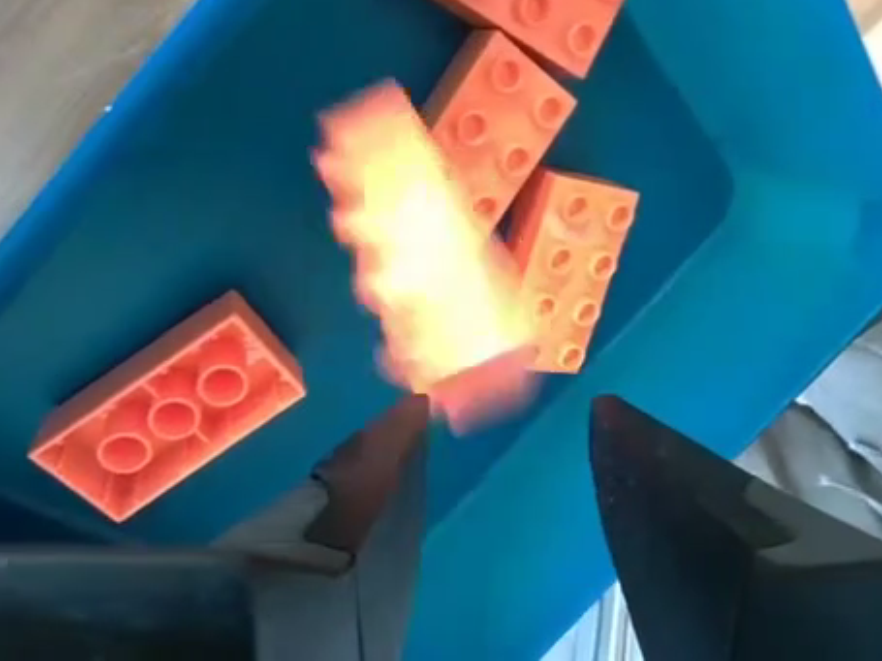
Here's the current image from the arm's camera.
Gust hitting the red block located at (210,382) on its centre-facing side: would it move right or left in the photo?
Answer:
left
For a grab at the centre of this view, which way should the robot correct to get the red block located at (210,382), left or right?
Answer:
left
